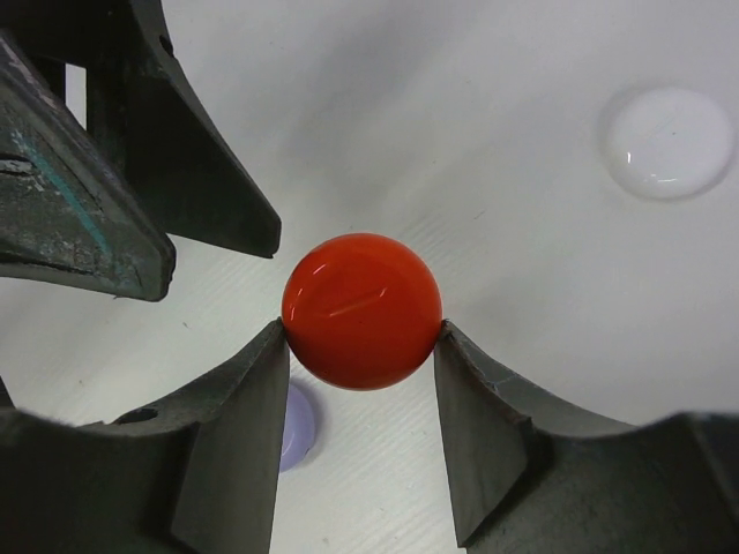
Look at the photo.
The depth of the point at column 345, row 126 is 26 centimetres.
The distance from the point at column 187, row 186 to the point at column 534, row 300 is 16 centimetres.
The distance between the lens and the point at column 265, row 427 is 10 centimetres.
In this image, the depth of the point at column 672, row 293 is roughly 20 centimetres.
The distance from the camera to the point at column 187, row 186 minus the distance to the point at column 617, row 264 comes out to -6 centimetres.
